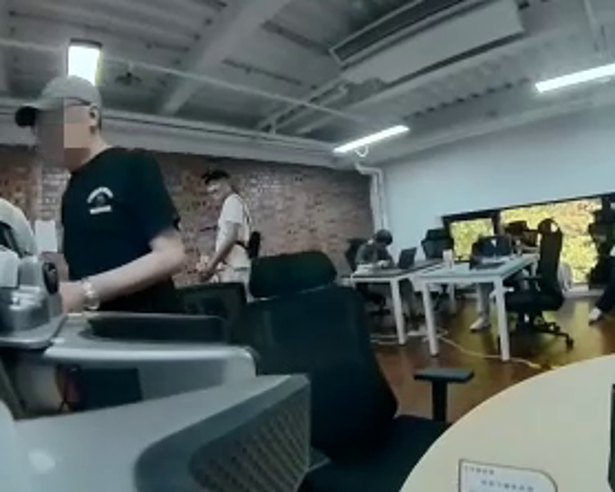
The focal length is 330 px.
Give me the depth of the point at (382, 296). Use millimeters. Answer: 4184 millimeters
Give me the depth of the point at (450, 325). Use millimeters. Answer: 3378 millimeters
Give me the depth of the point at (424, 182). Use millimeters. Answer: 4857 millimeters
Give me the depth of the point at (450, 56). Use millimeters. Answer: 2320 millimeters
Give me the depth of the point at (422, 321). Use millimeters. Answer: 3804 millimeters
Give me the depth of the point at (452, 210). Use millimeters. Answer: 4544 millimeters
